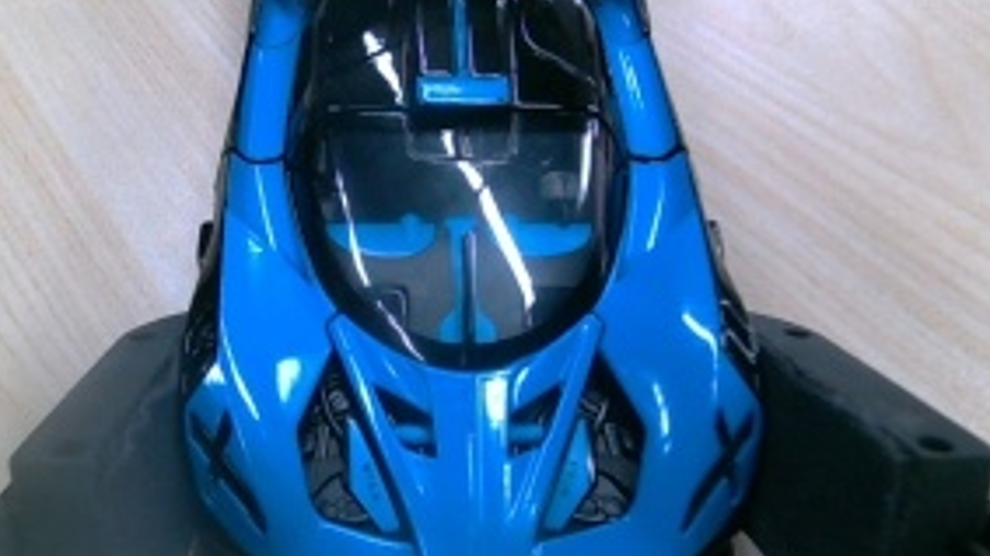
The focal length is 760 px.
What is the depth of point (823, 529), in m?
0.07
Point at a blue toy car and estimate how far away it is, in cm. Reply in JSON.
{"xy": [470, 428], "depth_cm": 8.3}
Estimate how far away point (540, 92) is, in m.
0.10
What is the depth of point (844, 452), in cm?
6.7
